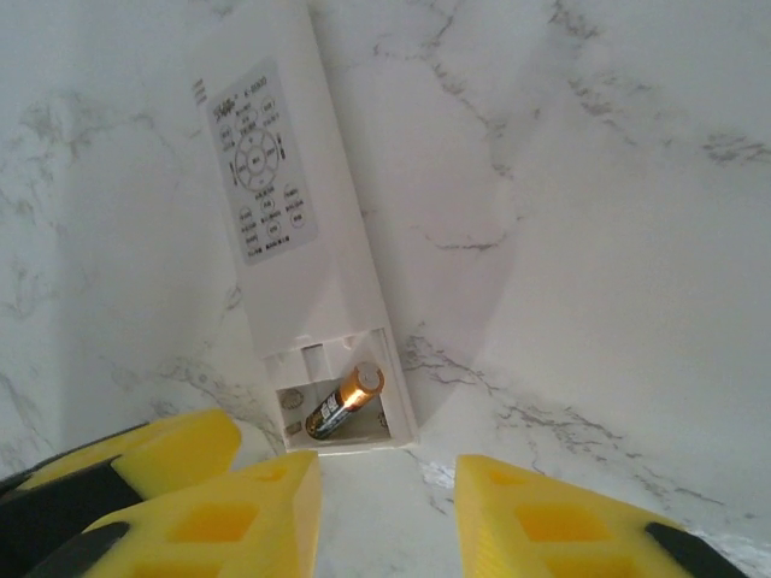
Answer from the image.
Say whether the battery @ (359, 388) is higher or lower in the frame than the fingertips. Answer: Higher.
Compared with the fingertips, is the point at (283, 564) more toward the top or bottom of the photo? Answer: Bottom.
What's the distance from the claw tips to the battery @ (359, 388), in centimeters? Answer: 5.3 centimeters.
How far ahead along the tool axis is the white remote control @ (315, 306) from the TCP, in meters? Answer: 0.067 meters.
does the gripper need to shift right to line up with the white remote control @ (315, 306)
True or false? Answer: False.
